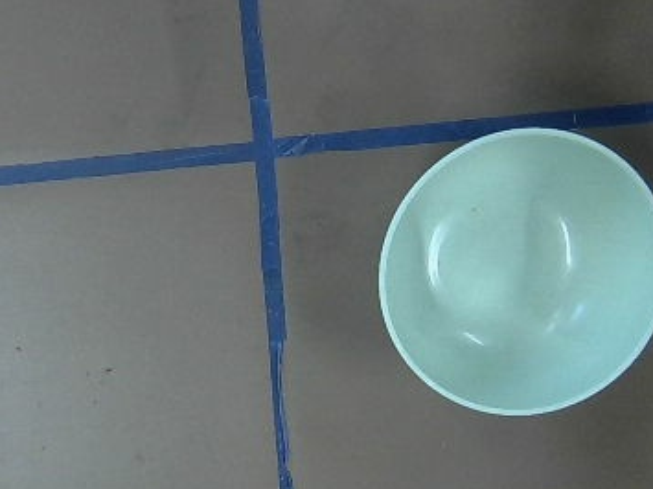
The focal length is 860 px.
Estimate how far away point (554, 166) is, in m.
0.41
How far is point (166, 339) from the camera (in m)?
0.46
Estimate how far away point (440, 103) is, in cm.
43.7
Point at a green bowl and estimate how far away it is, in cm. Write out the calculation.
Position in the image: (523, 267)
Endpoints: (525, 129), (525, 414)
Apparent size = 414 - 129 = 285 px
Actual size ≈ 13.7 cm
Depth = focal length · actual size / apparent size = 860 · 13.7 / 285 = 41.3 cm
